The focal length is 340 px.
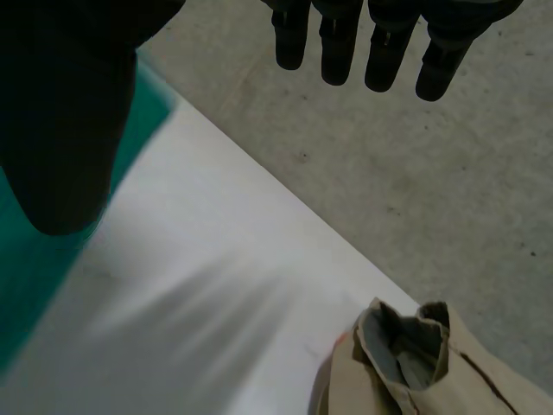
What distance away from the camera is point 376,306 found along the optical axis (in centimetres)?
36.3

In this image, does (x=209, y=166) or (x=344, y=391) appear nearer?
(x=344, y=391)

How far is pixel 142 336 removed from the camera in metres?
0.24

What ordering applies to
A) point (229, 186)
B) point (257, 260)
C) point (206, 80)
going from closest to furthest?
point (257, 260) → point (229, 186) → point (206, 80)

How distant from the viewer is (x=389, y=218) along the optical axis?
67.0 cm

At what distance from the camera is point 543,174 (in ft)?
1.87

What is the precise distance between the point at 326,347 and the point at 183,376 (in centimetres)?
17.5

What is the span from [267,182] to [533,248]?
19.39 inches

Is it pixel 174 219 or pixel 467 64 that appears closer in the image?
pixel 174 219

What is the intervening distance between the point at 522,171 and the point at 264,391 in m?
0.58

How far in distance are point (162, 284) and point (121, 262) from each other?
3.8 centimetres

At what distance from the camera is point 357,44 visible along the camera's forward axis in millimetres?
634

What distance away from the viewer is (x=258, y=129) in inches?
28.74

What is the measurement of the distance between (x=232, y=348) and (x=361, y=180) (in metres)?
0.48

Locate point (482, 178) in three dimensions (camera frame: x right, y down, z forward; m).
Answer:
(0.373, -0.047, 0.603)

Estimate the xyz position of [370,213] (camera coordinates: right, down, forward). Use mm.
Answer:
(193, 19, 681)

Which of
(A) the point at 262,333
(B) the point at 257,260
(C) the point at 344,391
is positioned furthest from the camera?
(B) the point at 257,260

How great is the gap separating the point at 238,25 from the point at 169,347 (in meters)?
0.66

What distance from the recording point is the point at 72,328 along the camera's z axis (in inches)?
8.32

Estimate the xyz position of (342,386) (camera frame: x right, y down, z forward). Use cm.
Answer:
(5.3, 13.9, 25.8)

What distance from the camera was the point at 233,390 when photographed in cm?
24.8

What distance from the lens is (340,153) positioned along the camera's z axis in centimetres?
68.1
